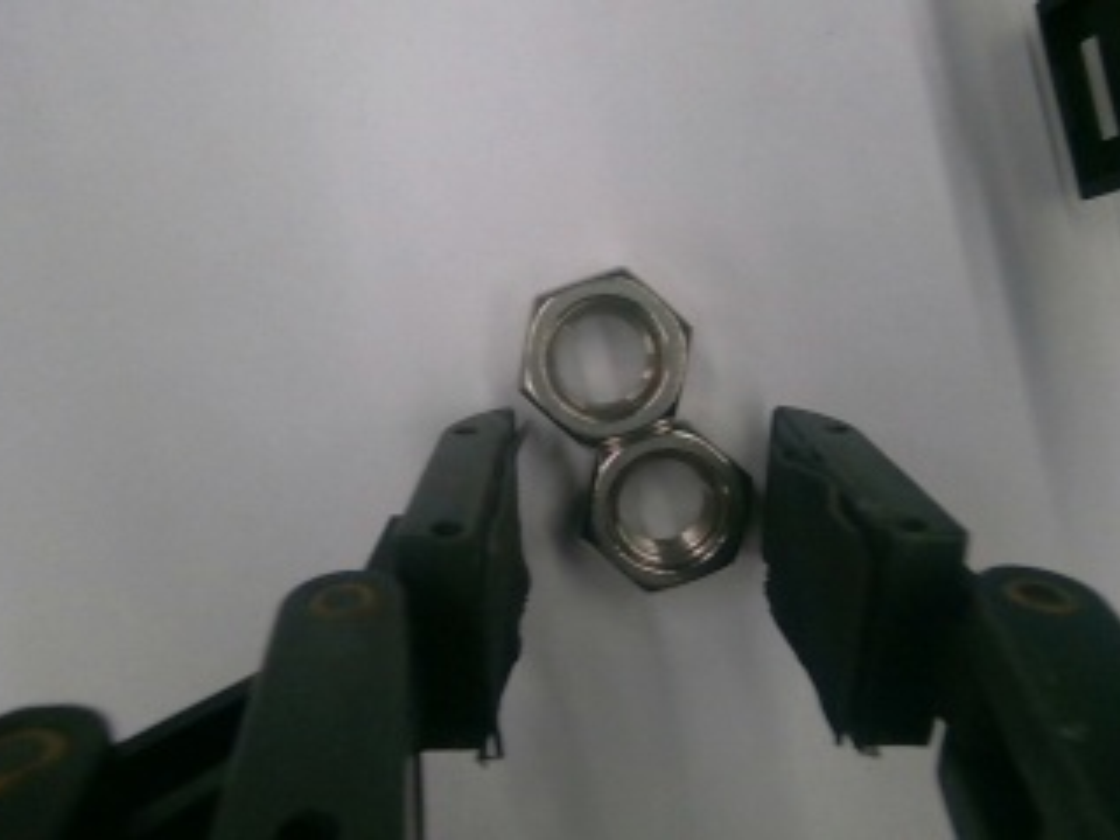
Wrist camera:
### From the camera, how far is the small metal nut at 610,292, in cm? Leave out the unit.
10

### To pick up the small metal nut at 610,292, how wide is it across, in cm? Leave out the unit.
2

